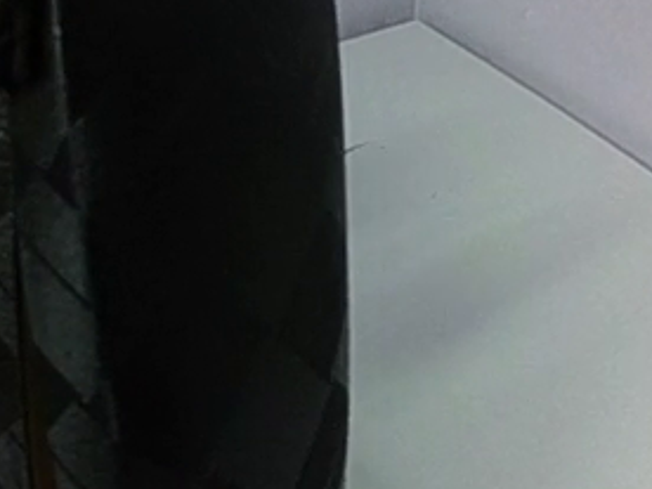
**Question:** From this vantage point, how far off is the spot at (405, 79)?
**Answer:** About 72.8 centimetres

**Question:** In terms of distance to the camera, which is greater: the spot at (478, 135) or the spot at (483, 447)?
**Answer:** The spot at (478, 135)

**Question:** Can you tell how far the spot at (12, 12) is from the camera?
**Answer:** About 8.2 centimetres

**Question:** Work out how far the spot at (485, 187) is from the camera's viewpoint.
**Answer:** About 60.7 centimetres

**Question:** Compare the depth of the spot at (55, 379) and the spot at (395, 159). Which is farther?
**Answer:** The spot at (395, 159)

